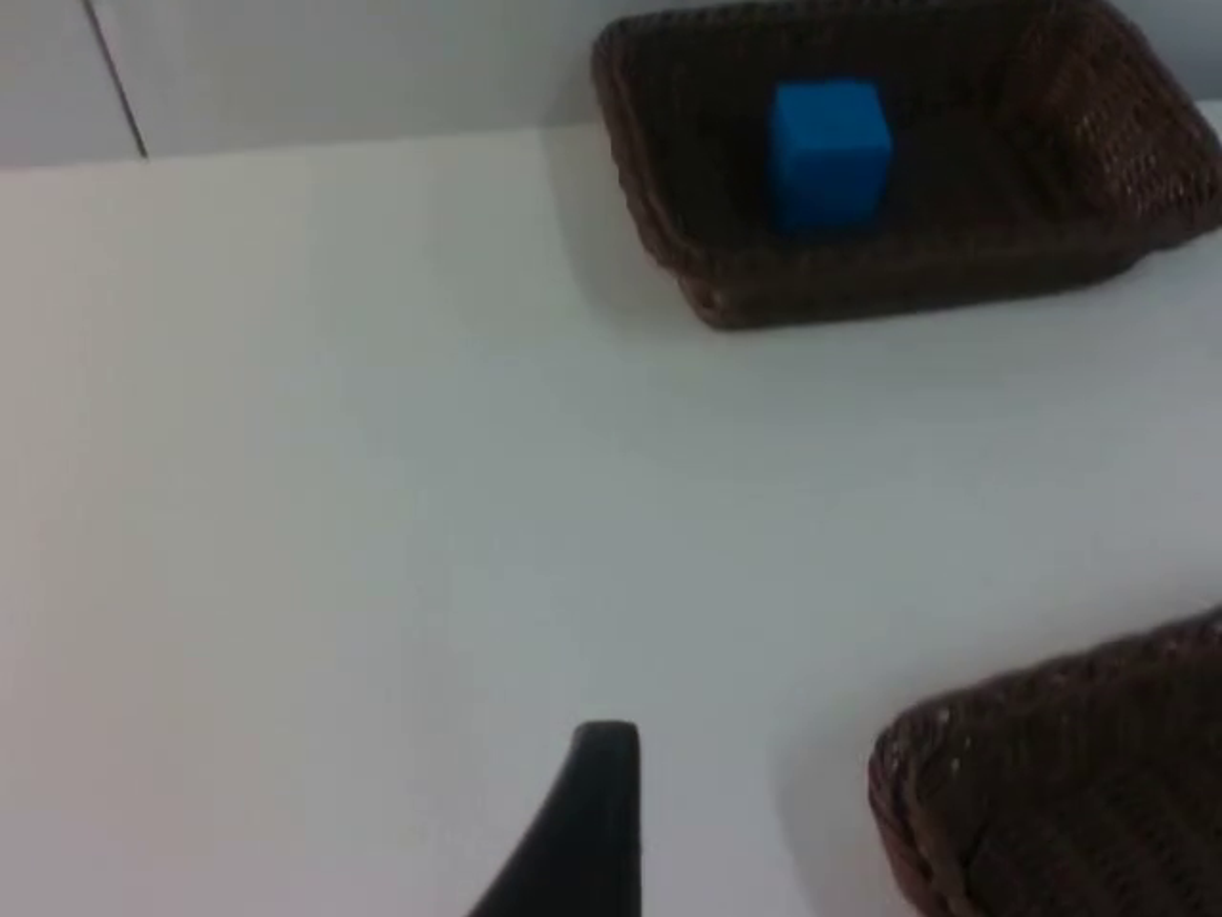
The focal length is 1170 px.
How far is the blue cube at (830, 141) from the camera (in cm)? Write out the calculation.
Actual size ≈ 7.3 cm
Edge pixels: (830, 81), (830, 232)
Size in pixels = 232 - 81 = 151 px
Distance = focal length * actual size / size in pixels = 1170 * 7.3 / 151 = 56.6 cm
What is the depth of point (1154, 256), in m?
0.63
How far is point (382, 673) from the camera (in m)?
0.47
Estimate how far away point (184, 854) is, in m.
0.43
